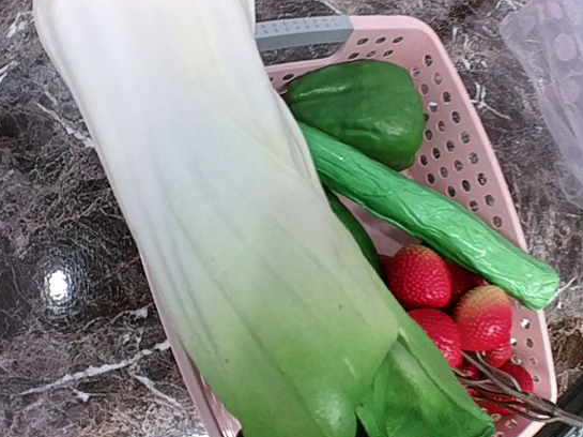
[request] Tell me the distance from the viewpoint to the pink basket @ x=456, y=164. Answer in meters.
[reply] around 0.222 meters
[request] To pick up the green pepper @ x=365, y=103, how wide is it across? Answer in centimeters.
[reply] around 8.0 centimeters
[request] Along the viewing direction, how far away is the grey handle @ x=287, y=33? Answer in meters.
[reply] around 0.183 meters
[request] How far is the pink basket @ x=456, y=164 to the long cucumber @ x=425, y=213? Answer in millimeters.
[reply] around 59 millimeters
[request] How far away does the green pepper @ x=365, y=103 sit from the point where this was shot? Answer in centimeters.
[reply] around 20.7 centimeters
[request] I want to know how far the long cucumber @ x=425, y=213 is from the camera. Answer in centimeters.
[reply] around 18.8 centimeters
